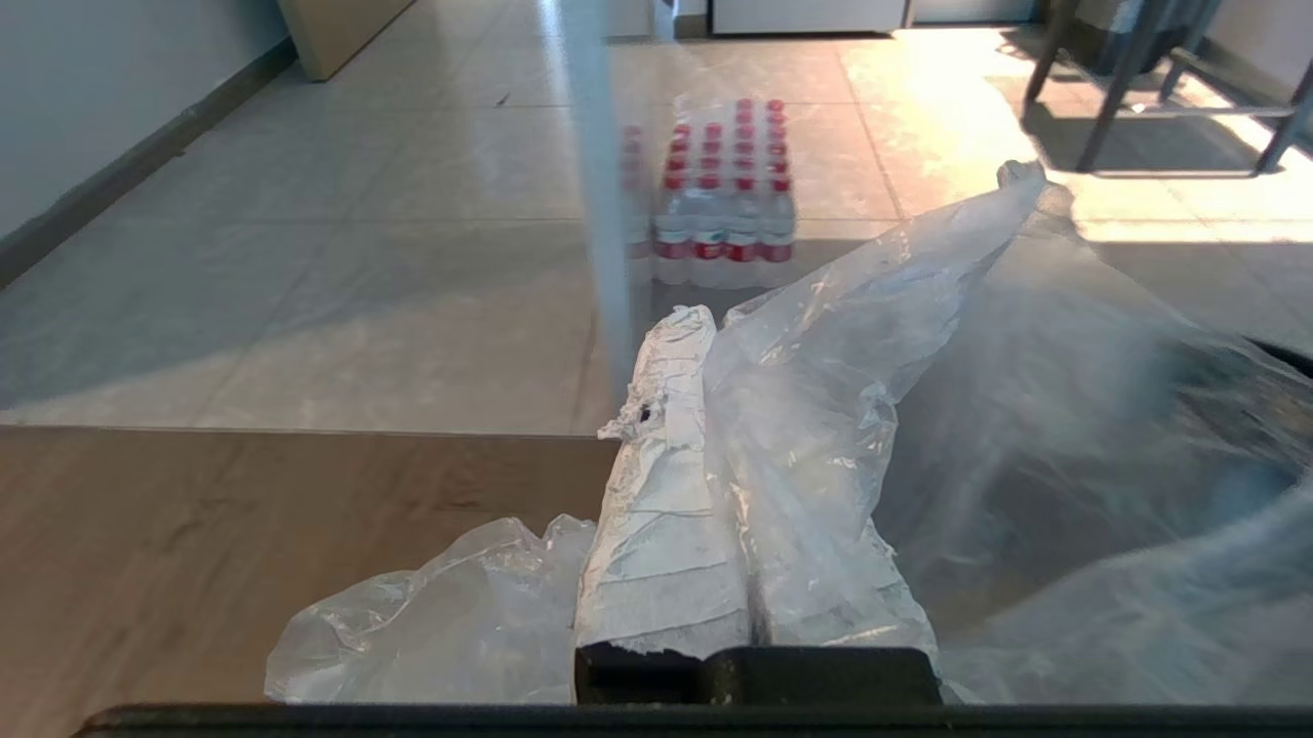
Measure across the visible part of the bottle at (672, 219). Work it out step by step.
Real size ≈ 20.2 cm
Edges: (671, 284), (674, 173)
Apparent size = √((674 - 671)² + (284 - 173)²) = 111 px
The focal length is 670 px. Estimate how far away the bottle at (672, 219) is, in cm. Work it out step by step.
Depth = focal length × real size / apparent size = 670 × 20.2 / 111 = 121.9 cm
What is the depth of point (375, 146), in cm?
174.7
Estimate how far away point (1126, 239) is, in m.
1.340
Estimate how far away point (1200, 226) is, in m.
1.374
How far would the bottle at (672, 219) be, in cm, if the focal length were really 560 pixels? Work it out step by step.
Depth = focal length × real size / apparent size = 560 × 20.2 / 111 = 101.9 cm
